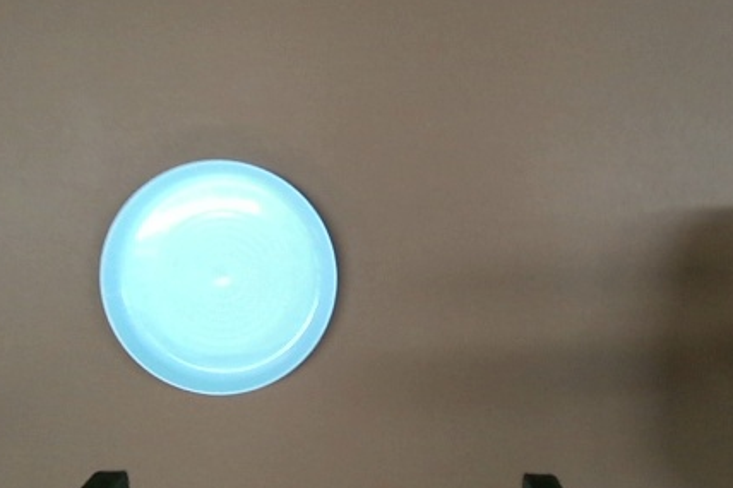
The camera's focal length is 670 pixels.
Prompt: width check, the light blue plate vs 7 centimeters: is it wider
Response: Yes.

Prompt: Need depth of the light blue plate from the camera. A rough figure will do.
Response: 53 centimeters.

